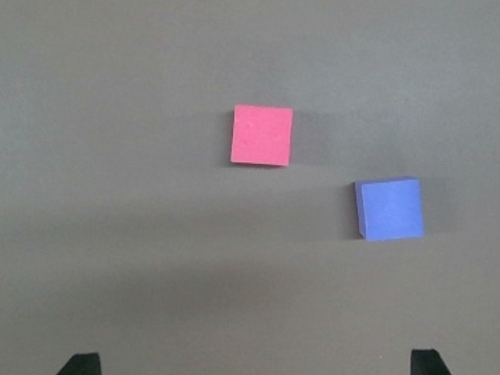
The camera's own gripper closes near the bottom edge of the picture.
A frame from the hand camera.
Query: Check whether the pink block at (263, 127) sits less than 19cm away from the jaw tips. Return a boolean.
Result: False
